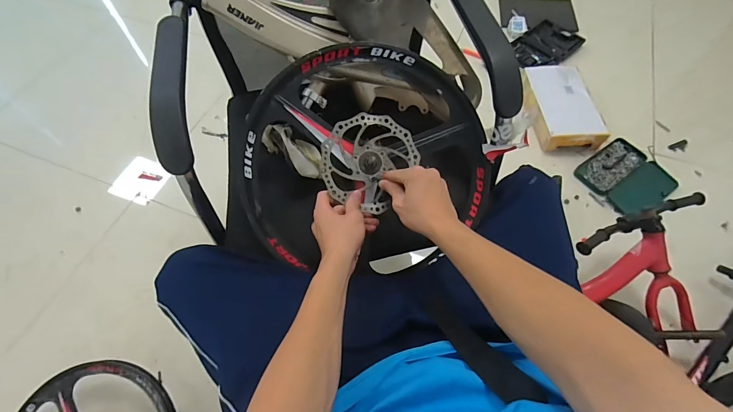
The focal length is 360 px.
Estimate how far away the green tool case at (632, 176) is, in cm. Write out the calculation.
Edge pixels: (595, 153), (658, 206)
Actual size ≈ 27.9 cm
Size in pixels = sqrt((658 - 595)^2 + (206 - 153)^2) = 82 px
Distance from the camera = focal length * actual size / size in pixels = 360 * 27.9 / 82 = 122.5 cm
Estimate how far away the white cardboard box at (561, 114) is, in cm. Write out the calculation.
Edge pixels: (522, 70), (607, 139)
Actual size ≈ 40.0 cm
Size in pixels = sqrt((607 - 522)^2 + (139 - 70)^2) = 109 px
Distance from the camera = focal length * actual size / size in pixels = 360 * 40.0 / 109 = 132.1 cm
